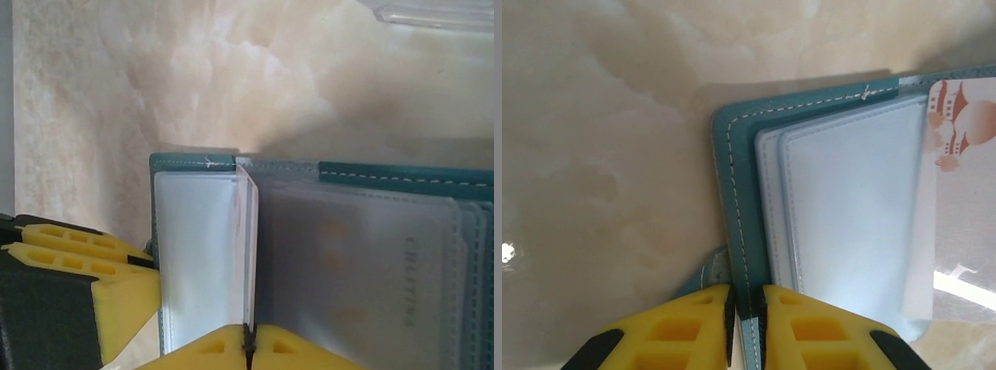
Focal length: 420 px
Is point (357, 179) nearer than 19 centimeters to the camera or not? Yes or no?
yes

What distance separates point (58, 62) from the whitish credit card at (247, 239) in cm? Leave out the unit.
23.4

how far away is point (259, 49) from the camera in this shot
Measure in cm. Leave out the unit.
13.2

